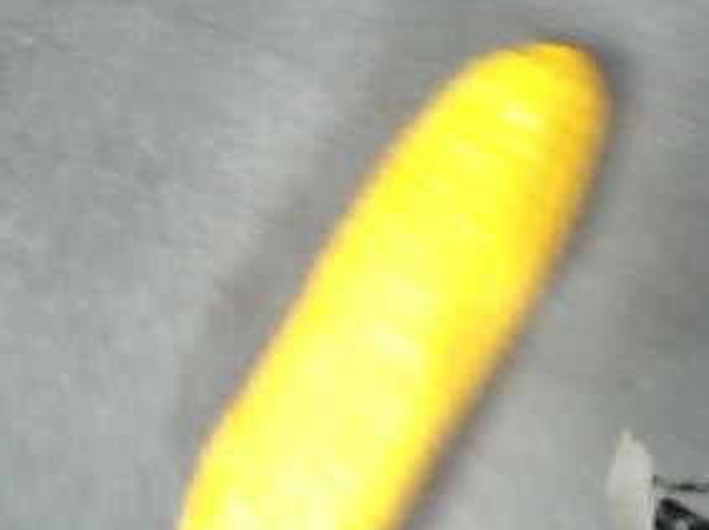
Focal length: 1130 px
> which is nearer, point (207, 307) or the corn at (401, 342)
corn at (401, 342)
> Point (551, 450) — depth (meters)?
0.25
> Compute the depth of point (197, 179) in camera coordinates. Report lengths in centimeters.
27
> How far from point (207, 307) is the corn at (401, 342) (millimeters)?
59
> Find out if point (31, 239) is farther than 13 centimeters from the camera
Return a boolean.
true
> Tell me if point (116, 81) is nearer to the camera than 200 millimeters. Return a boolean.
false
